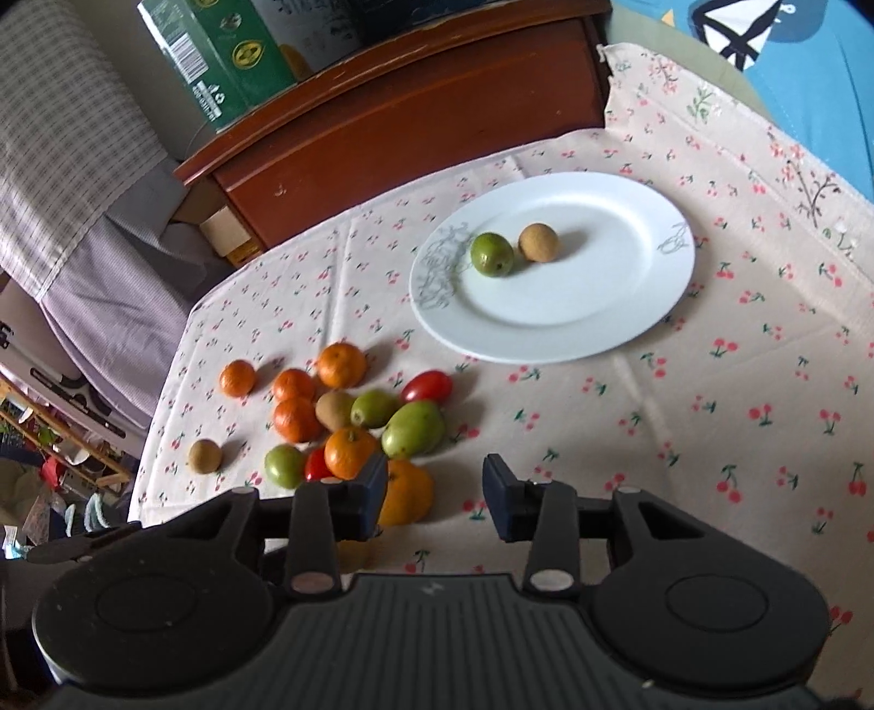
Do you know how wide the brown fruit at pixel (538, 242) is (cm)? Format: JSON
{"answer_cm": 2.9}
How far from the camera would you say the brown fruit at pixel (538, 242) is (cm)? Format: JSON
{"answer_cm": 25.4}
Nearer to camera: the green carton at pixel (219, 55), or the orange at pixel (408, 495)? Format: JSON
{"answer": "orange"}
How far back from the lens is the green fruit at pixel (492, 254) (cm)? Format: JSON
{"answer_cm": 26.4}
